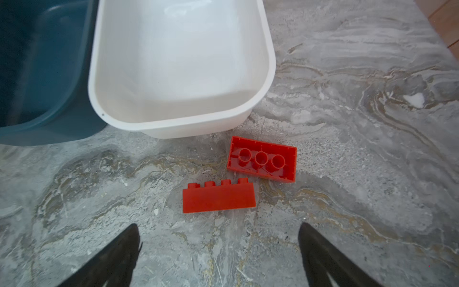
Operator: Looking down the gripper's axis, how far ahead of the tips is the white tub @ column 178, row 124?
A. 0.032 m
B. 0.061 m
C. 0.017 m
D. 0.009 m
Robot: B.
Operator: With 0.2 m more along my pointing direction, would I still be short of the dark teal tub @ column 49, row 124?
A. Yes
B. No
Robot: B.
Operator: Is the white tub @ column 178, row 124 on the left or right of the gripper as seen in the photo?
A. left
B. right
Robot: A.
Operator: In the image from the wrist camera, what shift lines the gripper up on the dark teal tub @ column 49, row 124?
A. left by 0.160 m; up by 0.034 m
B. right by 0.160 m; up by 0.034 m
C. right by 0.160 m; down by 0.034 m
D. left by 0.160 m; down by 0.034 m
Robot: A.
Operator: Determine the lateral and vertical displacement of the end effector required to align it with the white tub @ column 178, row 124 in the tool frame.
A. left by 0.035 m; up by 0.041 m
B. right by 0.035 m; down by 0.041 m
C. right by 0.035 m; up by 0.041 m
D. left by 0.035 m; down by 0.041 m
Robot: A.
